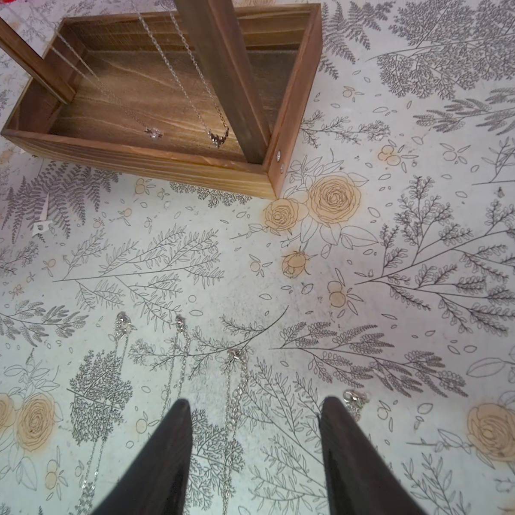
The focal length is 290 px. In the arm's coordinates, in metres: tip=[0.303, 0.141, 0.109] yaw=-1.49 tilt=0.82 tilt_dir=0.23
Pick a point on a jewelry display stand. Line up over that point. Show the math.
Jewelry display stand: at (257, 47)
Spot straight below the gripper: (278, 393)
Error right in the image ≈ -0.012 m
Error up in the image ≈ 0.273 m
Image right, in the arm's axes = (cos(yaw), sin(yaw)) = (cos(-1.49), sin(-1.49)) = (0.081, -0.997)
Image up, in the arm's axes = (-sin(yaw), cos(yaw)) = (0.997, 0.081)
Move = error right × image right + error up × image up = -0.012 × (0.081, -0.997) + 0.273 × (0.997, 0.081) = (0.271, 0.034) m
Target = tip + move = (0.303, 0.141) + (0.271, 0.034) = (0.574, 0.175) m
Length of the move = √(0.271² + 0.034²) = 0.273 m
Lined up before moving (within 0.02 m)? 0.273 ≥ 0.02, so no
